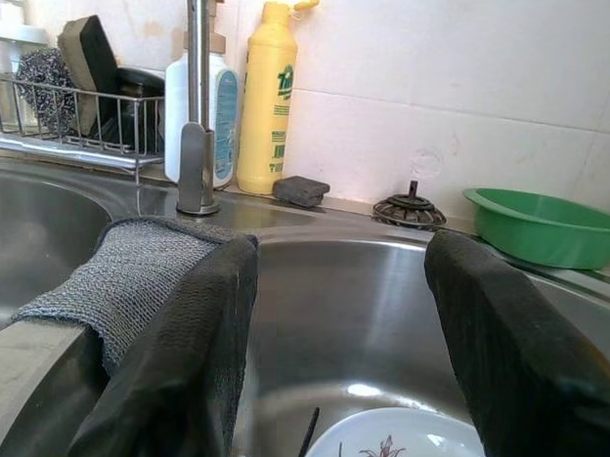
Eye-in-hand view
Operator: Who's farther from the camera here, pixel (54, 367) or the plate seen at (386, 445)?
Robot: the plate seen at (386, 445)
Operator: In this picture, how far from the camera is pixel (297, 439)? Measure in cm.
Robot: 31.6 centimetres
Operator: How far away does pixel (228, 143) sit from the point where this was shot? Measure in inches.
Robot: 16.6 inches
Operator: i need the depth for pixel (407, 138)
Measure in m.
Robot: 0.438 metres
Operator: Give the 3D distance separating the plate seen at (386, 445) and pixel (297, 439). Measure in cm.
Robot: 7.0 centimetres
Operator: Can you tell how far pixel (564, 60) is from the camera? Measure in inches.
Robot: 15.8 inches
